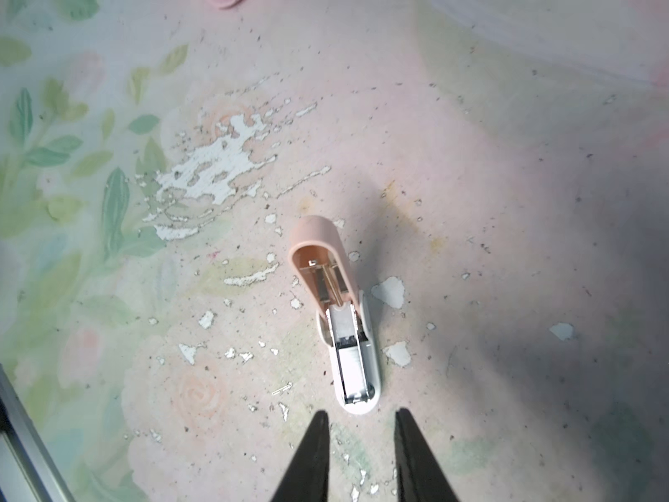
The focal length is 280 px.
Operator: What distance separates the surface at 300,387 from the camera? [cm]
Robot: approx. 17.9 centimetres
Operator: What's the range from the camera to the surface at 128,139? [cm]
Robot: approx. 23.8 centimetres
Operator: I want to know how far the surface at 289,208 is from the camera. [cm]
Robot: approx. 19.9 centimetres
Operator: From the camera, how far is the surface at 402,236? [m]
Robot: approx. 0.179 metres
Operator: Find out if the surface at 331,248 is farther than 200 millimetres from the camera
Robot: no
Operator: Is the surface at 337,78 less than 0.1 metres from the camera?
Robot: no
